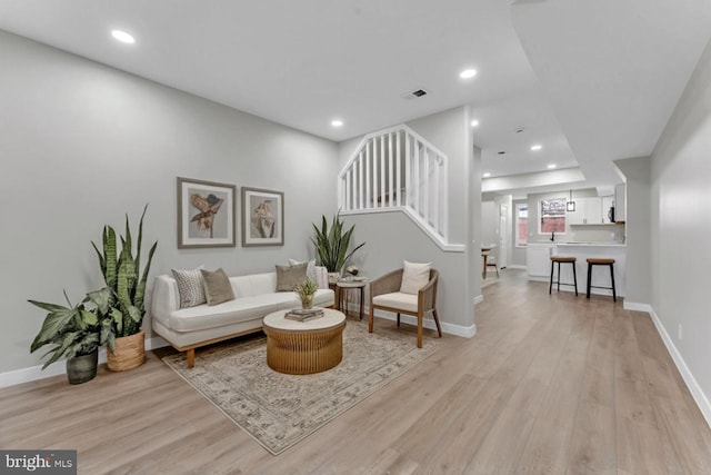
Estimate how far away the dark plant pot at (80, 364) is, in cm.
249.6
